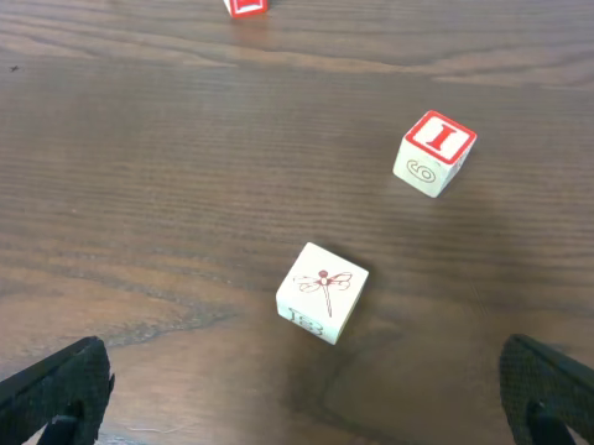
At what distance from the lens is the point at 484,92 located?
0.27m

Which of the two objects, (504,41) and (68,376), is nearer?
(68,376)

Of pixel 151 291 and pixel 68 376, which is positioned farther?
pixel 151 291

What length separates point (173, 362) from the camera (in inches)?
7.20

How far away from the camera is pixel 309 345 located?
187mm

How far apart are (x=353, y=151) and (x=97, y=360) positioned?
19.0cm

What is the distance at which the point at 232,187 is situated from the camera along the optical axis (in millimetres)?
233

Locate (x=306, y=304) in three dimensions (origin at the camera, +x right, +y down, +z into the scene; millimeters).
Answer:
(4, 34, 168)

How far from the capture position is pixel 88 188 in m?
0.23

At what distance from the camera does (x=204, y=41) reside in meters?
0.30

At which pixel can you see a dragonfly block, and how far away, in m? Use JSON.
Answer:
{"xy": [322, 293], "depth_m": 0.169}

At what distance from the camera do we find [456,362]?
0.600 ft

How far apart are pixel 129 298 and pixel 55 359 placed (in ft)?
0.40

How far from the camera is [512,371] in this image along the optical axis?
88mm

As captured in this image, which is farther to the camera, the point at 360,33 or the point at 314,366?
the point at 360,33

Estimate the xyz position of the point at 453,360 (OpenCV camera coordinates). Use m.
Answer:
(0.072, 0.063, 0.183)

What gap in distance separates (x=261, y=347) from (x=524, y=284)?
13.5 centimetres

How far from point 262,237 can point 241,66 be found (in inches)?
5.59
